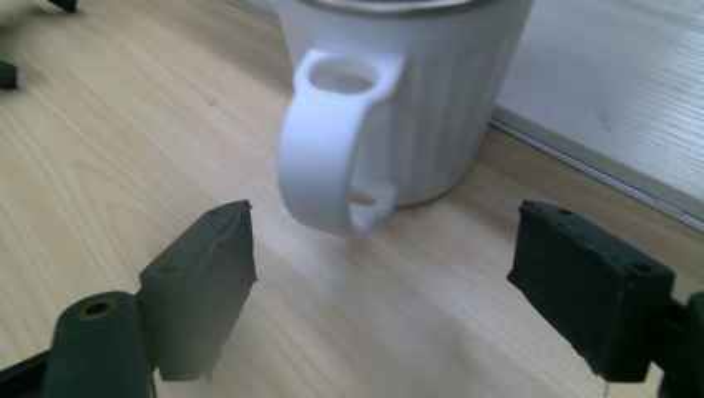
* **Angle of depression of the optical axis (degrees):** 58
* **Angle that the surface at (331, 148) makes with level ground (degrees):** 34
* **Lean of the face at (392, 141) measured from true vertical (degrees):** 2
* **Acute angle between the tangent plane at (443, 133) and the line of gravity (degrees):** 1
